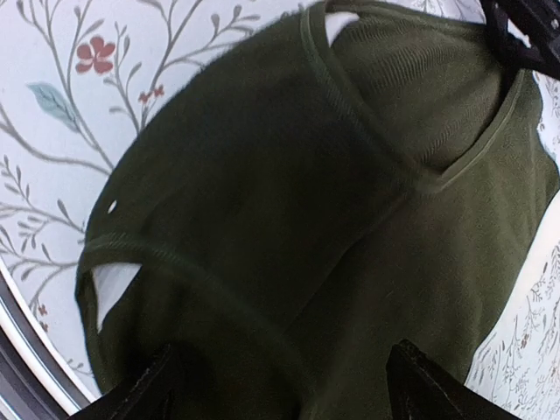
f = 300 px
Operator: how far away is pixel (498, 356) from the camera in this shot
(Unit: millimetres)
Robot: about 158 millimetres
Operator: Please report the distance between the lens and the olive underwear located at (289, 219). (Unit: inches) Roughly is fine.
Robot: about 4 inches
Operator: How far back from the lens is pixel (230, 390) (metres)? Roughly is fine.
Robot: about 0.10 metres
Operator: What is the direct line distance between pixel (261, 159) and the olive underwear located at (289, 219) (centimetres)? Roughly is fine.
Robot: about 2 centimetres
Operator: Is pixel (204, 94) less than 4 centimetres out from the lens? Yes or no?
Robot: no
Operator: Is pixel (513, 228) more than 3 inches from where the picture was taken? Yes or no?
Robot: yes
